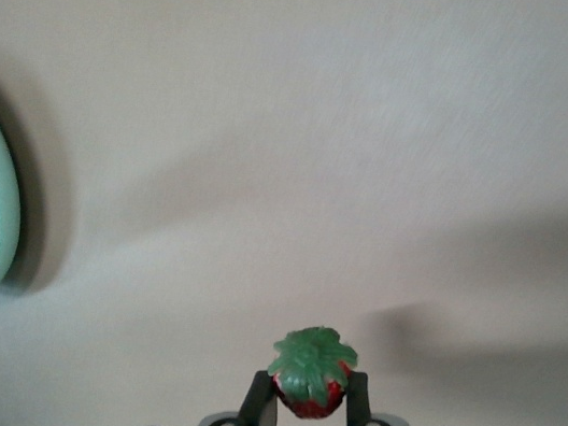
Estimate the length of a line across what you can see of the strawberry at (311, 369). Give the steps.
True span ~ 3.0 cm
Opposite edges: (281, 399), (341, 342)
Apparent span = sqrt((341 - 281)**2 + (399 - 342)**2) = 83 px
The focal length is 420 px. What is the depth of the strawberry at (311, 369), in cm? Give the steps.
Depth = focal length * true span / apparent span = 420 * 3.0 / 83 = 15.2 cm
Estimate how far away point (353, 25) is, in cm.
19.0
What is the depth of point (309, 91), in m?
0.204
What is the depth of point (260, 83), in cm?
21.3
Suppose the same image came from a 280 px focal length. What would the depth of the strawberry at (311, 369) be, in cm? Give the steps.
Depth = focal length * true span / apparent span = 280 * 3.0 / 83 = 10.1 cm
